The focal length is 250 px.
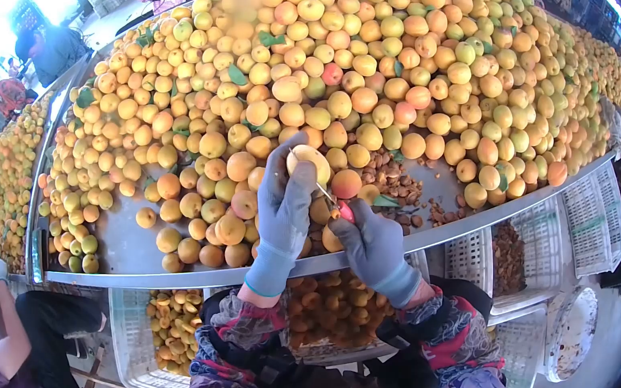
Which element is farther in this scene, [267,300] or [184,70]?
[184,70]

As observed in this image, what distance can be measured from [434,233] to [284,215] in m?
0.246

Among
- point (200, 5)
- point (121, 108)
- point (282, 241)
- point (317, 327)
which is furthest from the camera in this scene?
point (317, 327)

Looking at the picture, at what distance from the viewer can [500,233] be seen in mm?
713

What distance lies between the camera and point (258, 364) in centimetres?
25.7

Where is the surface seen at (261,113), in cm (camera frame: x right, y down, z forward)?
(-8.3, -13.8, 40.0)

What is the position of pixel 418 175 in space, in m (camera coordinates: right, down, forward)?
(0.205, -0.034, 0.438)

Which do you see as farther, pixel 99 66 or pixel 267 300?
pixel 99 66

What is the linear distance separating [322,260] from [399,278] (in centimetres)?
17.6

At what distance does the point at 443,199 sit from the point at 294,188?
325 mm

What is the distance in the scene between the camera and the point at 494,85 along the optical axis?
1.164ft

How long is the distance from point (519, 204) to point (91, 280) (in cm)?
88.5

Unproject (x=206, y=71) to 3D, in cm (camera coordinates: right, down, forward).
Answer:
(-21.2, -25.4, 43.5)

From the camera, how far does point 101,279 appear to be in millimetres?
341

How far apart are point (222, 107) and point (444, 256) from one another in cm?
81.3

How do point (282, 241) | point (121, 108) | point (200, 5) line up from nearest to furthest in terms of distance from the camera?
point (282, 241) → point (200, 5) → point (121, 108)

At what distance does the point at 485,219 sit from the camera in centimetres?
34.9

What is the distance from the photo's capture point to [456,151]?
1.356 ft

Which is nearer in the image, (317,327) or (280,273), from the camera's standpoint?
(280,273)

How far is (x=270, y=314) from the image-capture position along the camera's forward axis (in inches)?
10.29

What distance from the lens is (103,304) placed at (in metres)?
0.688

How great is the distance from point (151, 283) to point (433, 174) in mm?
556

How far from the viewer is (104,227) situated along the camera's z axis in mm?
441
